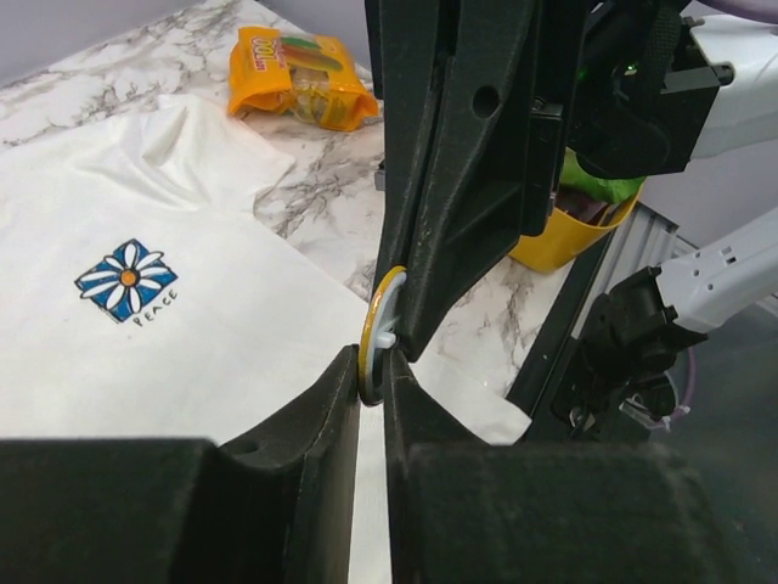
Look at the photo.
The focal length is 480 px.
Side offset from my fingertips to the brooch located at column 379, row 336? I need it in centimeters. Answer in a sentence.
The side offset from the fingertips to the brooch located at column 379, row 336 works out to 0.3 centimeters right.
